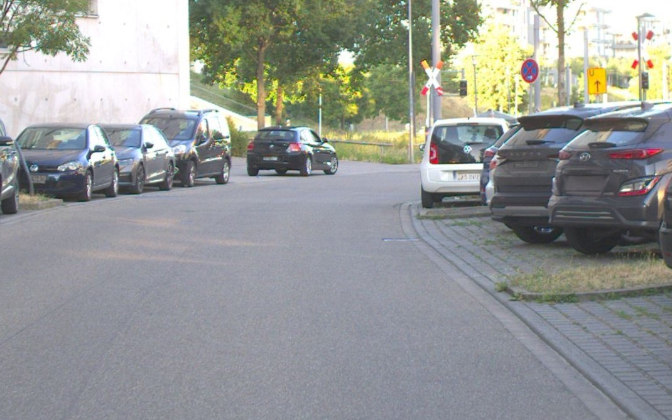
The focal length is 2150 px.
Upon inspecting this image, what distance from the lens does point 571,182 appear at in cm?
2239

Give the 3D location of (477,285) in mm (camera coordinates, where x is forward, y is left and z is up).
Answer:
(19531, -1283, -679)

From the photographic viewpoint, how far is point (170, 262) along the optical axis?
22564 millimetres

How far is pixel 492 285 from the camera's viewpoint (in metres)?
19.6

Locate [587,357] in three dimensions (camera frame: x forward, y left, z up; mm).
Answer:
(13500, -1573, -915)

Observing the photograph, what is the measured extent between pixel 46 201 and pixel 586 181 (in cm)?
1556

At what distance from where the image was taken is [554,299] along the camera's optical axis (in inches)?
681

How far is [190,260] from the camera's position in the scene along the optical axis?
22832mm

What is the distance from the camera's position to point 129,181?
139ft

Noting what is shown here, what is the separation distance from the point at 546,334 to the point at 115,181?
1037 inches

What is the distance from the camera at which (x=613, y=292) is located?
682 inches

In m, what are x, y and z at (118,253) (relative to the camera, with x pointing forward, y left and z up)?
(23.75, 2.40, -0.48)

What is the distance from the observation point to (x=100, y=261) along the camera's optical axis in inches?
889

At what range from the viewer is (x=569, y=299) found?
56.4 ft
